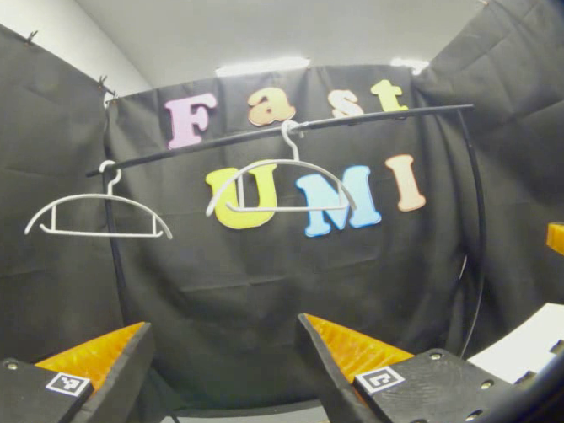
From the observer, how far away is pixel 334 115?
1.209 metres

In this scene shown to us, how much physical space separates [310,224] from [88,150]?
1089mm

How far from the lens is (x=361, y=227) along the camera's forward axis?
1.112 metres

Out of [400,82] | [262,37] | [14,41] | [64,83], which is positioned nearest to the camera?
[14,41]

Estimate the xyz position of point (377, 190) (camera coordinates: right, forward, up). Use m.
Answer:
(0.425, 1.138, 0.093)

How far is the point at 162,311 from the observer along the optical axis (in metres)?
1.053

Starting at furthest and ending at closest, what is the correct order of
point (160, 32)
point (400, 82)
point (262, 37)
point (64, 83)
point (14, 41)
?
point (262, 37)
point (160, 32)
point (400, 82)
point (64, 83)
point (14, 41)

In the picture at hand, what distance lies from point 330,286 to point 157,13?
250.2 centimetres

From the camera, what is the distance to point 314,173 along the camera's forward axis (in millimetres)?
1173

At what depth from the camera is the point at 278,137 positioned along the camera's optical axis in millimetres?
1201

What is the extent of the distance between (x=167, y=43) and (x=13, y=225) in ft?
7.508

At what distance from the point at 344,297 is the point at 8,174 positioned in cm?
137.5

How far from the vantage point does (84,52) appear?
3.594 ft

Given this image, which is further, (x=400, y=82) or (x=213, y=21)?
(x=213, y=21)

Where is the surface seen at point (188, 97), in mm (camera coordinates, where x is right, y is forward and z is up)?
(-476, 1250, 694)

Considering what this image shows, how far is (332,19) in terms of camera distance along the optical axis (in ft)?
6.105

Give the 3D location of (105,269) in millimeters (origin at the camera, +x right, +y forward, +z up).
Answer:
(-769, 999, -320)

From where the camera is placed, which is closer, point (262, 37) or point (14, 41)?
point (14, 41)

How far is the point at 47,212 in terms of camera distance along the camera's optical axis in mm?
708

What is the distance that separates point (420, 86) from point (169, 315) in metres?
1.822

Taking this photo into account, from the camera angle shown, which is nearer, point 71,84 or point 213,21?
point 71,84

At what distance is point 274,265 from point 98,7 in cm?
245.2

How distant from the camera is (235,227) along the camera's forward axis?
1.116m
